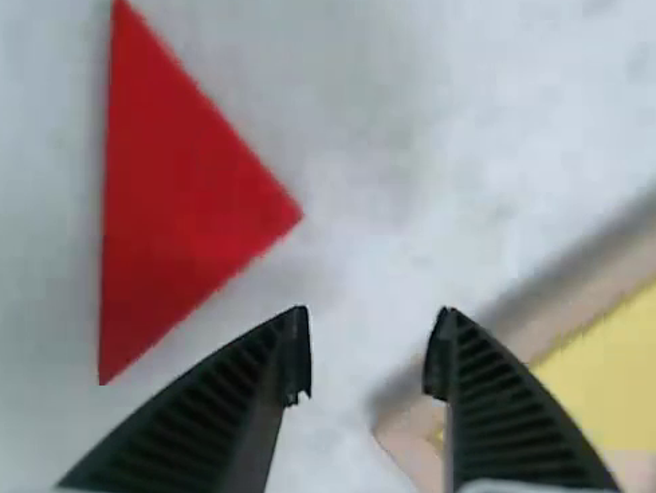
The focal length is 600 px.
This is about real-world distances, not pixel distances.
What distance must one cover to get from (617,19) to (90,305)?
145 mm

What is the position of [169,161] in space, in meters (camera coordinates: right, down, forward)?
(-0.038, -0.020, 0.144)

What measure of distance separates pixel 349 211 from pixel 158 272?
49 mm

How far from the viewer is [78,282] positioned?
0.510 ft

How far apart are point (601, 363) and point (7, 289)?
149 millimetres

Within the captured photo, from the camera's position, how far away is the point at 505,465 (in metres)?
0.08

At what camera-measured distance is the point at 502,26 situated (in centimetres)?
13.7

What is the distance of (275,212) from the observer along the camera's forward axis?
0.15 meters

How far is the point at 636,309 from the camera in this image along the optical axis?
0.469 ft

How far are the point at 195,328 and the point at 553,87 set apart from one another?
10.6 cm

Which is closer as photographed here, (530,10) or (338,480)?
(530,10)

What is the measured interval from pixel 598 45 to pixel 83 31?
11.8cm

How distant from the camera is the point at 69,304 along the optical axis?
15.7 cm

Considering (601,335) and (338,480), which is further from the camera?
(338,480)

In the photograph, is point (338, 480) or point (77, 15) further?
point (338, 480)

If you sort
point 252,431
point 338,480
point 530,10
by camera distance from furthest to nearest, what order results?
point 338,480 → point 530,10 → point 252,431

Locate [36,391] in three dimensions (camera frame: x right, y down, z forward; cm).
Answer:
(-7.7, 3.8, 16.3)

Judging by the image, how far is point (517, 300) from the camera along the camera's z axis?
0.15 meters

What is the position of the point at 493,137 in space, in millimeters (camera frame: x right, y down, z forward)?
(39, -26, 143)

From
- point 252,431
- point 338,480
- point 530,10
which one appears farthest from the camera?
point 338,480

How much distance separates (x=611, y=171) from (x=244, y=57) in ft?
0.30

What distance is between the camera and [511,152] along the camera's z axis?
0.472ft

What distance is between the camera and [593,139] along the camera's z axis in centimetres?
14.3
